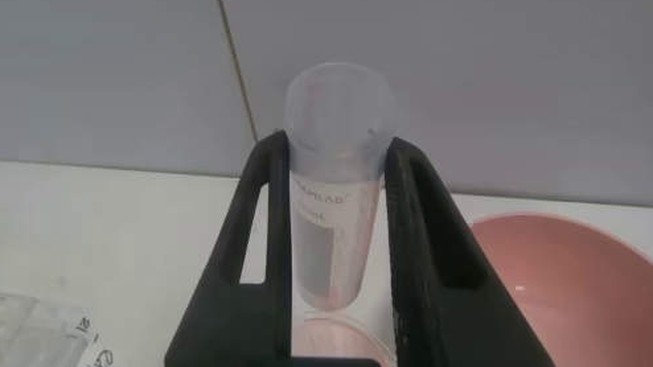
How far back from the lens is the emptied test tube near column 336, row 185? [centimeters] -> about 12.4 cm
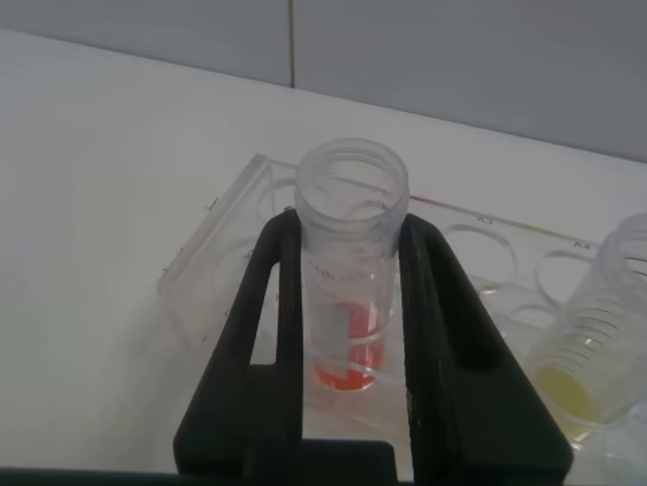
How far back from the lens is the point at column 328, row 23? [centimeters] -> about 34.3 cm
